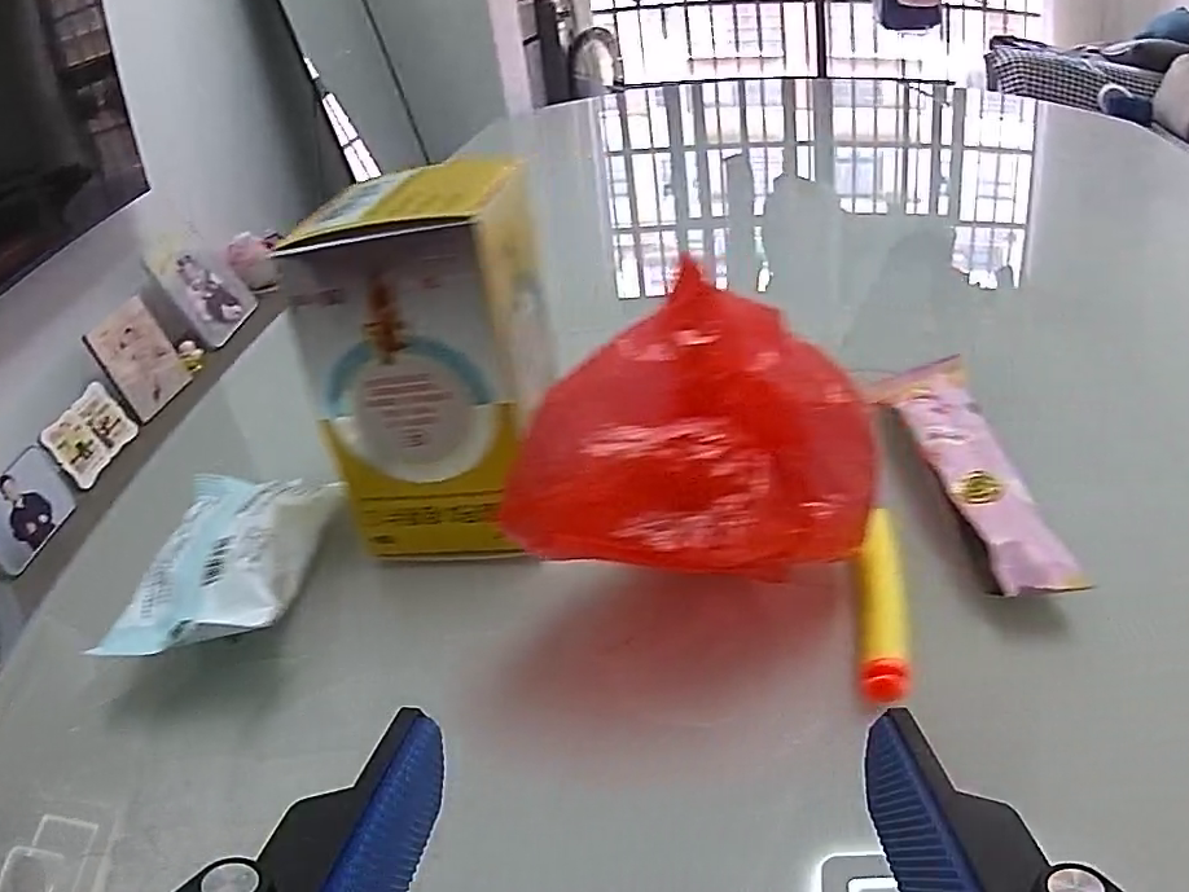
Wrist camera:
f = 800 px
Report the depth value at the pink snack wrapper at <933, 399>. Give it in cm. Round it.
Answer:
29
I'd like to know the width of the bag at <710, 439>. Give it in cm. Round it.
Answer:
9
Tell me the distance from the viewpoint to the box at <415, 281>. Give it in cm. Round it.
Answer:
20
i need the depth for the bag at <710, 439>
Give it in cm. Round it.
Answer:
18
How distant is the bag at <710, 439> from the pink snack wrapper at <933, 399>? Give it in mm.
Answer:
144
